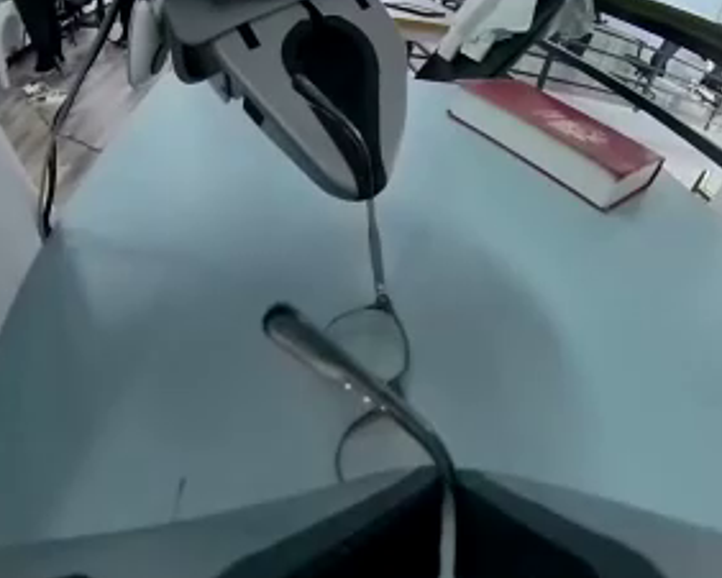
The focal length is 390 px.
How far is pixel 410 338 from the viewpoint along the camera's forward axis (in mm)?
256

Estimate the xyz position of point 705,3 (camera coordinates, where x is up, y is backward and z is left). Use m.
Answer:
(3.847, -3.025, -4.219)

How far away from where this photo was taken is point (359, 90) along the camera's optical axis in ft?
0.654

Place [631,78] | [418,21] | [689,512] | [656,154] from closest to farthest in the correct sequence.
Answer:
[689,512] < [656,154] < [418,21] < [631,78]

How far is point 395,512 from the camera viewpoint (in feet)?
0.295

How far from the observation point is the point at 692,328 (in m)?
0.270

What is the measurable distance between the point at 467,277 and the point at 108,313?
0.264 metres

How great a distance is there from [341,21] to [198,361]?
0.686 ft

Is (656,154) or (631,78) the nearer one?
(656,154)

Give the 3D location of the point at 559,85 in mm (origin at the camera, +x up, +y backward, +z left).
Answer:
(2149, -3352, -1958)

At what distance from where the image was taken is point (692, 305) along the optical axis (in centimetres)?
29.0

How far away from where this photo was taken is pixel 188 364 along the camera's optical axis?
0.774 ft

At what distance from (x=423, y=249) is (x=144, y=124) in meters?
0.387

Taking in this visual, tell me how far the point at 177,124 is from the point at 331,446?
0.427 m

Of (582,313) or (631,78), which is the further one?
(631,78)

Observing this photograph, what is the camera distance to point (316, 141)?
0.187 metres

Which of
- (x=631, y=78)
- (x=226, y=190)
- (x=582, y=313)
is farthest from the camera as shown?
(x=631, y=78)

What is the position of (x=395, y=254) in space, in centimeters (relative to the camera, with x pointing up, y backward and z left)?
(2.8, -31.3, -2.7)

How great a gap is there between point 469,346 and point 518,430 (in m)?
0.066

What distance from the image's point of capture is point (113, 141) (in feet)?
1.369

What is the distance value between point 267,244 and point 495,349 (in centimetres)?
19.2

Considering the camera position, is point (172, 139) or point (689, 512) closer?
point (689, 512)

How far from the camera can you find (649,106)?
77.1 cm
